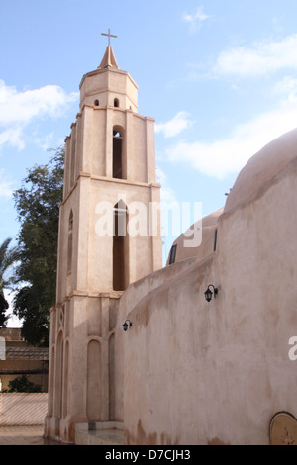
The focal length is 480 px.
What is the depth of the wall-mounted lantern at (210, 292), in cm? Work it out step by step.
Edge pixels: (215, 286), (206, 301)
True span ≈ 25.8 cm
Span in pixels = √((215 − 206)² + (301 − 286)²) = 17 px
Distance from the camera = focal length × true span / span in pixels = 480 × 25.8 / 17 = 728.5 cm
